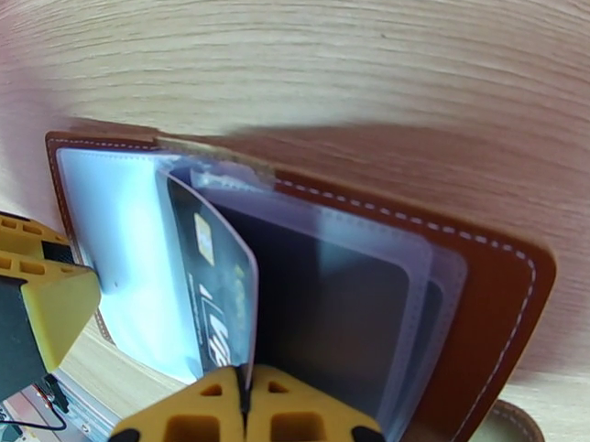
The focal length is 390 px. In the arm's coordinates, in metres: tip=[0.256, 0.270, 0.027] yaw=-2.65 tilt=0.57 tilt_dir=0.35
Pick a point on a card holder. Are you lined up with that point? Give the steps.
Card holder: at (488, 281)
Where the gripper would land: (279, 345)
Gap right in the image ≈ 0.048 m
Gap up in the image ≈ 0.036 m
Image right, in the arm's axes = (cos(yaw), sin(yaw)) = (cos(-2.65), sin(-2.65)) = (-0.882, -0.472)
Image up, in the arm's axes = (-sin(yaw), cos(yaw)) = (0.472, -0.882)
Move = gap right * image right + gap up * image up = 0.048 * (-0.882, -0.472) + 0.036 * (0.472, -0.882) = (-0.025, -0.054) m
New position = tip + move = (0.256, 0.270) + (-0.025, -0.054) = (0.231, 0.216) m
Distance to move = sqrt((-0.025)^2 + (-0.054)^2) = 0.060 m
Lined up (within 0.02 m)? 0.060 >= 0.02, so no
